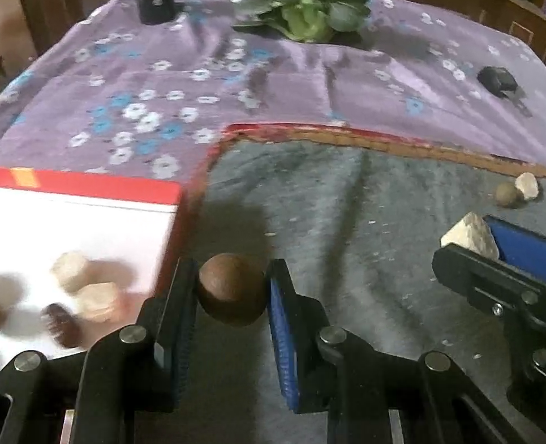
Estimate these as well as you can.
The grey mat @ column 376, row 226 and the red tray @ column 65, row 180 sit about 0.227 meters from each other.
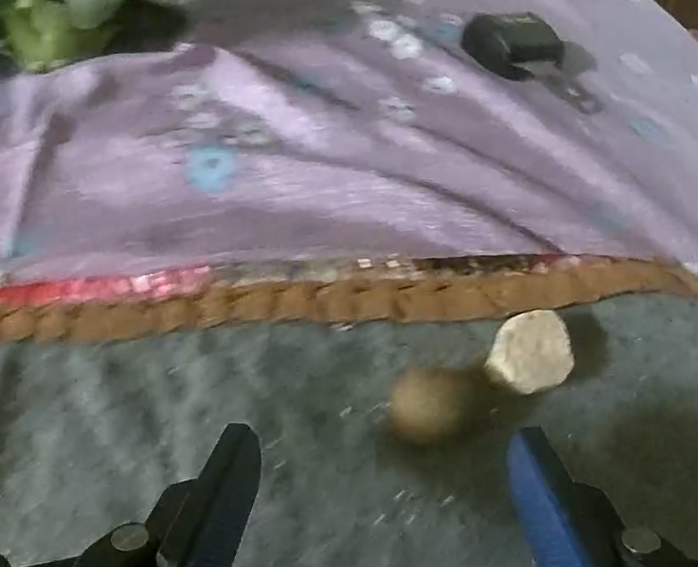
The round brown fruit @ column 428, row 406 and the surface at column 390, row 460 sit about 0.022 meters from each other.
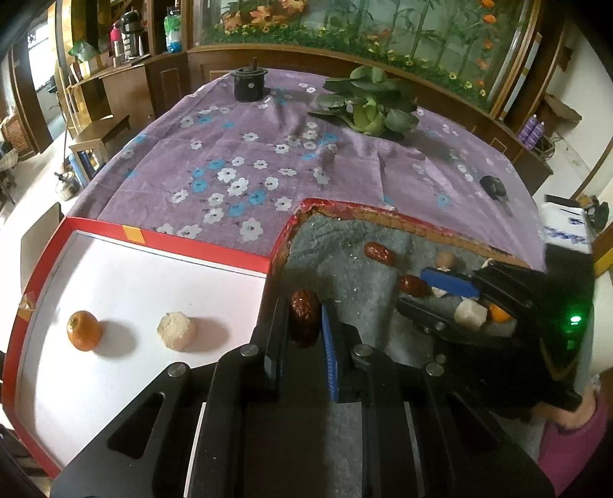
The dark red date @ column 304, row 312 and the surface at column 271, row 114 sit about 0.357 meters from each other.
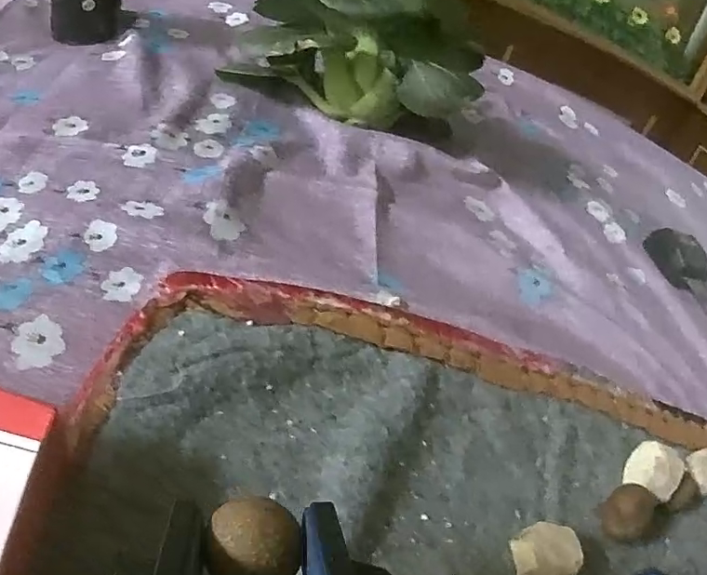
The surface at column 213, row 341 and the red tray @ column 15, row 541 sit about 0.110 meters from each other.
